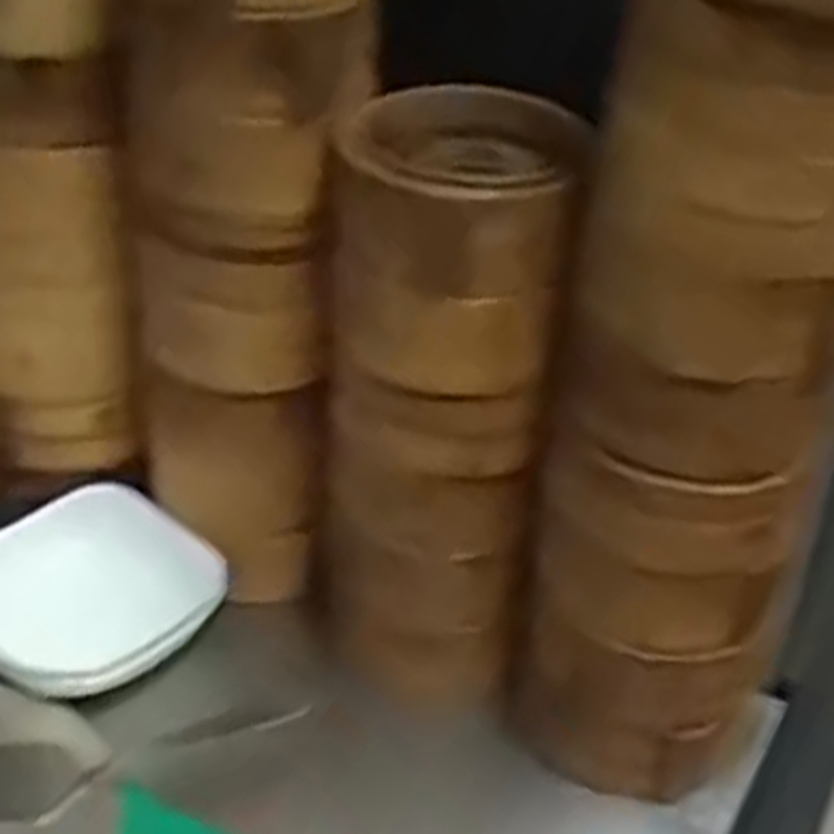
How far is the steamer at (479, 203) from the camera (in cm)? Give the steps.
Edges: (336, 189), (583, 189)
Physical size ≈ 13.6 cm
Size in the image = 583 - 336 = 247 px
Focal length ≈ 1310 px
Distance = focal length · physical size / size in the image = 1310 · 13.6 / 247 = 72.1 cm
